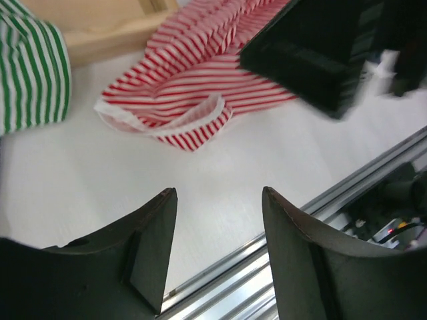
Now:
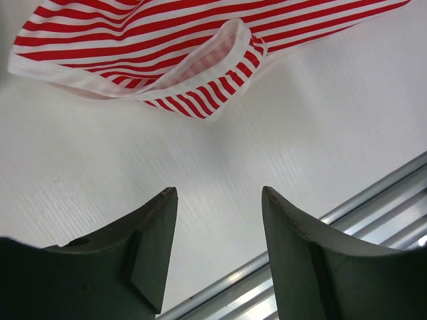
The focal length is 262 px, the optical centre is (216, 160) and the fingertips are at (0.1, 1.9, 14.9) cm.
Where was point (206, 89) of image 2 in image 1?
[196, 130]
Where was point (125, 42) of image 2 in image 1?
[156, 100]
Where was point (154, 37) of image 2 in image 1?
[172, 98]
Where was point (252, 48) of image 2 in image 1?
[225, 109]
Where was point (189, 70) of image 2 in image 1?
[188, 119]
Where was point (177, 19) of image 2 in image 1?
[185, 90]
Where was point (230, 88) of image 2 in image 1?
[210, 131]
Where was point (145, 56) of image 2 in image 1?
[164, 109]
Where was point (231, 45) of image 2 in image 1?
[213, 107]
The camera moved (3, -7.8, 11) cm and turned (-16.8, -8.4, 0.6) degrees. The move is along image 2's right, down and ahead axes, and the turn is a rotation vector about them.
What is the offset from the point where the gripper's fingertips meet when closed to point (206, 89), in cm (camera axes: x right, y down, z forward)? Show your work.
Same point in image 1: (196, 130)
Lens distortion: small
With the camera's turn undone = (196, 130) rotated by (16.8, 8.4, -0.6) degrees = (234, 47)
Parallax in y = 47 - 89 = -42 px
Pixels from centre = 47 - 160 = -113 px
Depth = (focal length * move down - pixels from centre * move ahead) / parallax = (262 * (-7.8) - (-113) * 11) / (-42) = (-2043.6 - (-1243)) / (-42) = -800.6 / (-42) = 19.1 cm
Right of the camera = (x - centre x) * depth / focal length = (206 - 216) * 19.1 / 262 = -0.7 cm
Down from the camera = (y - centre y) * depth / focal length = (89 - 160) * 19.1 / 262 = -5.2 cm
From the fingertips = (right, down, depth) - fingertips = (-0.7, -5.2, 19.1) - (0.1, 1.9, 14.9) = (-0.8, -7.1, 4.2) cm
Between the fingers? no
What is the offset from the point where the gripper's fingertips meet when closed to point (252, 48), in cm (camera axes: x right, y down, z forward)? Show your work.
Same point in image 1: (225, 109)
Lens distortion: small
With the camera's turn undone = (225, 109) rotated by (16.8, 8.4, -0.6) degrees = (266, 20)
Parallax in y = 20 - 48 = -28 px
Pixels from centre = 20 - 160 = -140 px
Depth = (focal length * move down - pixels from centre * move ahead) / parallax = (262 * (-7.8) - (-140) * 11) / (-28) = (-2043.6 - (-1540)) / (-28) = -503.6 / (-28) = 18.0 cm
Right of the camera = (x - centre x) * depth / focal length = (252 - 216) * 18.0 / 262 = 2.5 cm
Down from the camera = (y - centre y) * depth / focal length = (48 - 160) * 18.0 / 262 = -7.7 cm
From the fingertips = (right, down, depth) - fingertips = (2.5, -7.7, 18.0) - (0.1, 1.9, 14.9) = (2.4, -9.6, 3.1) cm
Between the fingers? no
